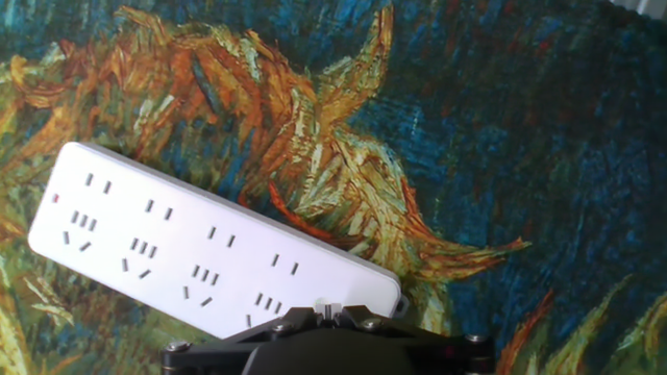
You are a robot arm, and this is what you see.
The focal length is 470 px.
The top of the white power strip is 3.1 centimetres above the work surface.
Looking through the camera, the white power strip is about 28.3 centimetres away.
